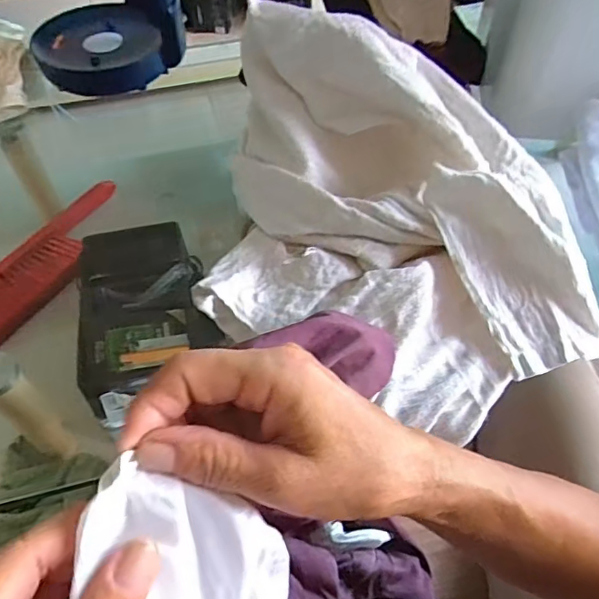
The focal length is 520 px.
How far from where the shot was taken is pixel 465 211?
46.7cm

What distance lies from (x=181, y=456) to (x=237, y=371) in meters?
0.040

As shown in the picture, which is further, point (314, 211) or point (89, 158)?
point (89, 158)

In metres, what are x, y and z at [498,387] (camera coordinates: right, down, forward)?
(0.169, 0.075, 0.437)

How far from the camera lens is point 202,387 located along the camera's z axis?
0.676ft

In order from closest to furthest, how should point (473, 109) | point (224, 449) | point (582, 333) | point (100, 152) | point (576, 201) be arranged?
point (224, 449) < point (582, 333) < point (473, 109) < point (576, 201) < point (100, 152)

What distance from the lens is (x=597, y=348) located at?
454mm

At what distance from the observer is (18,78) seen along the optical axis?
0.728 meters

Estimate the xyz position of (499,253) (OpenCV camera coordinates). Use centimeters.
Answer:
(17.8, -4.0, 46.5)

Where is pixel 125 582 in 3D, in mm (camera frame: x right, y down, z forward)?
(-57, 93, 165)

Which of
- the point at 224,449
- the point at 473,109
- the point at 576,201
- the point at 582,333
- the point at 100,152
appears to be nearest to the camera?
the point at 224,449

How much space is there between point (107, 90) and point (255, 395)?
27.81 inches

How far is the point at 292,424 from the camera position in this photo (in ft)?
0.663

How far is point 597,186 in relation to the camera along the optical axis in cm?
56.4

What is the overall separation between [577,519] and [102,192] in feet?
2.680

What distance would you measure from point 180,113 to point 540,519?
791 mm

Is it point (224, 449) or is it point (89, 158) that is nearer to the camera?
point (224, 449)

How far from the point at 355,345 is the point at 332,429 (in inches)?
8.12

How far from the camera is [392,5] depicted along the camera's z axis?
30.54 inches

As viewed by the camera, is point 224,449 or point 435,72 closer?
point 224,449

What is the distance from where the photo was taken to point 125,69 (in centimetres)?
75.5

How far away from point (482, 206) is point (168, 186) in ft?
1.960

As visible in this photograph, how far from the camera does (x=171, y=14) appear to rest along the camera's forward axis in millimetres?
735
